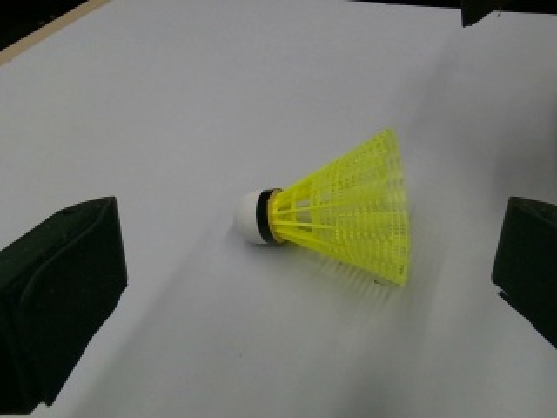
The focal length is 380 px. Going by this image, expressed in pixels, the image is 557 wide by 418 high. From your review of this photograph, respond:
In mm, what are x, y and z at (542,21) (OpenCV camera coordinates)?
(211, -150, 297)

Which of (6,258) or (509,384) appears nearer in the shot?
(6,258)

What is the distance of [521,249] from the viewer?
0.077 metres

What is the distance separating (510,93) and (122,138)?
10.33 inches

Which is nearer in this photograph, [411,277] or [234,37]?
[411,277]

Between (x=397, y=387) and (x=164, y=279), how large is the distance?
0.115 metres

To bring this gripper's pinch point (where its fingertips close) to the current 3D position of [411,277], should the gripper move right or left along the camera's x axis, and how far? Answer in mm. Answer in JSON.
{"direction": "right", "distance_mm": 49}

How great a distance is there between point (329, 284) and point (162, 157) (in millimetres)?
138

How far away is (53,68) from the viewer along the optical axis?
334mm

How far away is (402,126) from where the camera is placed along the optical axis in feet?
0.778

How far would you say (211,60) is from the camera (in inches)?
12.40

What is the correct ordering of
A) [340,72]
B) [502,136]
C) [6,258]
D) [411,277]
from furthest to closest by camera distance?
1. [340,72]
2. [502,136]
3. [411,277]
4. [6,258]

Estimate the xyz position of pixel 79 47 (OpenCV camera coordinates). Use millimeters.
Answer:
(-187, -151, 354)

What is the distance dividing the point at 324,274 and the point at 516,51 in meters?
0.235

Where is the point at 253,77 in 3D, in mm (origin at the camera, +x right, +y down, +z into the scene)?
(-19, -101, 292)

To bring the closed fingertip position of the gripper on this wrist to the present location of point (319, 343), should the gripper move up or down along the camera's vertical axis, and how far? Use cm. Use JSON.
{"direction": "down", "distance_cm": 5.4}

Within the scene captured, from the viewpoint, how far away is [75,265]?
0.240ft

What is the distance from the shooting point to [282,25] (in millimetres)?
342

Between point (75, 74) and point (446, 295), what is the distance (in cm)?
33.2

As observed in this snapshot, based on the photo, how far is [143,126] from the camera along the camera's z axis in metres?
0.267

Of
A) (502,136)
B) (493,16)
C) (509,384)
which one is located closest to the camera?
(509,384)

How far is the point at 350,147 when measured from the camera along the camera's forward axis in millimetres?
230

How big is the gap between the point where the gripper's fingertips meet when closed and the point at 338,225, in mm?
46

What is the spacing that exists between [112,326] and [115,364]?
1.9cm

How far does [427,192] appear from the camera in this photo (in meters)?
0.202

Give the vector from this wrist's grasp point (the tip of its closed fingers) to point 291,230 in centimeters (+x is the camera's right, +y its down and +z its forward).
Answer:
(-0.6, 0.8, 5.7)

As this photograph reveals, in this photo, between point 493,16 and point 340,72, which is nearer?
point 340,72
